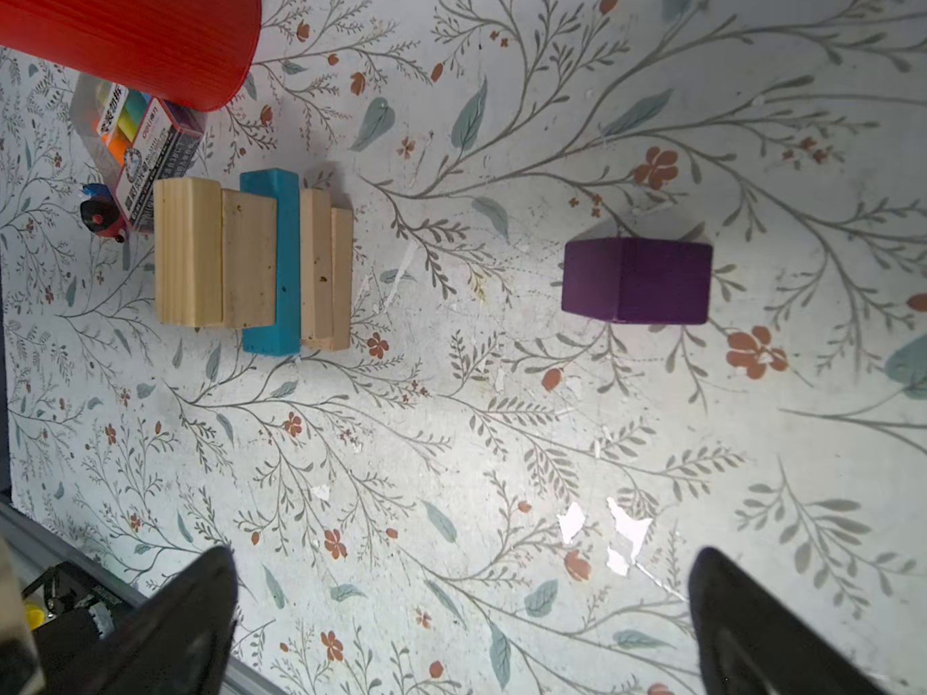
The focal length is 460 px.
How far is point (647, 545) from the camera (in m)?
0.193
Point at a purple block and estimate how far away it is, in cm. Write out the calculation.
Position in the image: (634, 280)
Edges: (563, 276), (709, 285)
Span in the image = sqrt((709 - 563)^2 + (285 - 276)^2) = 146 px
Real span ≈ 5.5 cm
Depth = focal length * real span / span in the image = 460 * 5.5 / 146 = 17.3 cm
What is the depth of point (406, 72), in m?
0.239
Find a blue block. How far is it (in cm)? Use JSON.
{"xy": [277, 340], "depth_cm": 23.5}
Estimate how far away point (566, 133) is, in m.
0.200
